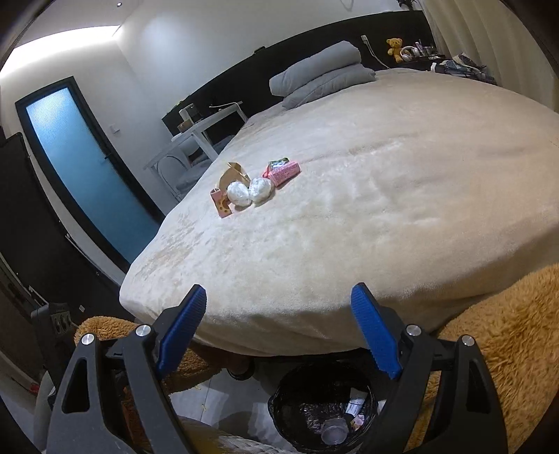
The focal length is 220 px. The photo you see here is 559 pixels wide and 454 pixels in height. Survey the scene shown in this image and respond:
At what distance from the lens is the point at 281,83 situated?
120.6 centimetres

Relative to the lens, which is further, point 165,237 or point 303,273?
point 165,237

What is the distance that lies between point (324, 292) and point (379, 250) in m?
0.080

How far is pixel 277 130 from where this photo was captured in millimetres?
859

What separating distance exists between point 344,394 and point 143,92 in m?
2.981

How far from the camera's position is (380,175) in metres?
0.298

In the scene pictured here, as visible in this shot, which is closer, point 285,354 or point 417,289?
point 417,289

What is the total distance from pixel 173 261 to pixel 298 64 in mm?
1428

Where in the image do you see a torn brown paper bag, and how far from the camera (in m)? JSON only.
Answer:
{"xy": [234, 173], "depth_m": 0.474}

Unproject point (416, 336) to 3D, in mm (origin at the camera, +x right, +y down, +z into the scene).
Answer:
(56, 42, 65)

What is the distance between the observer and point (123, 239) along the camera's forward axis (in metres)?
1.402

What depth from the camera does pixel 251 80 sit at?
1.663 meters

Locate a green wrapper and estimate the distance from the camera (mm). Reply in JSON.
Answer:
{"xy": [280, 163], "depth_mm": 465}

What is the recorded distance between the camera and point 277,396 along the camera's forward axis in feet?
1.332

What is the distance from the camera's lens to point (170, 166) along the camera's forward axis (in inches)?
65.19

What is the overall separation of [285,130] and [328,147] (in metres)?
0.410

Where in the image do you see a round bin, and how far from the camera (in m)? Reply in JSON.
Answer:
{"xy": [323, 409], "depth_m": 0.430}

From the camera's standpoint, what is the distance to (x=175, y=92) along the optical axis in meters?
1.804

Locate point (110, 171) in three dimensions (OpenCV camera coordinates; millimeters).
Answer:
(-1406, -508, 1358)

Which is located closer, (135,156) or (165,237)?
(165,237)
